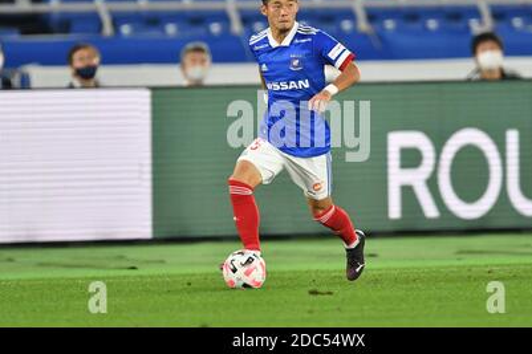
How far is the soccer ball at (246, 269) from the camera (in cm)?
1126.6
